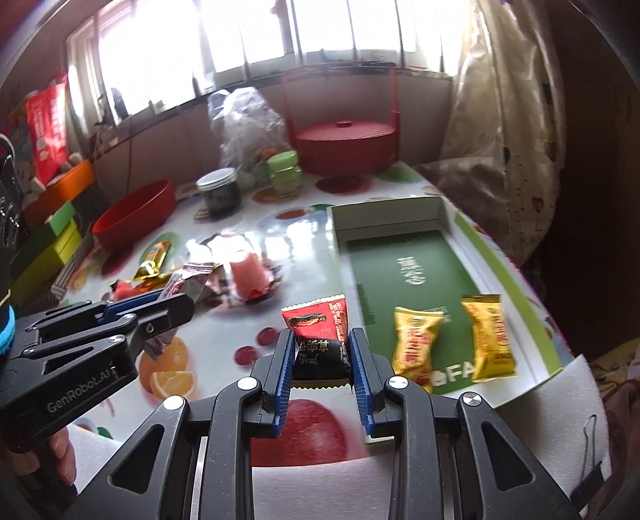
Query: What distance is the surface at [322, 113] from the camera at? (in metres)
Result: 0.531 metres.
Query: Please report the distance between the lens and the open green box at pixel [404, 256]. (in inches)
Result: 9.9 inches.
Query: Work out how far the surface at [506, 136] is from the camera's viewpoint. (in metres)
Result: 0.391 metres.
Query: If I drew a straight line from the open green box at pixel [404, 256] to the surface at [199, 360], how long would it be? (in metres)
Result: 0.229 metres.
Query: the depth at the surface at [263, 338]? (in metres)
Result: 0.206 metres.
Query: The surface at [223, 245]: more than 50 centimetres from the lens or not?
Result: No.
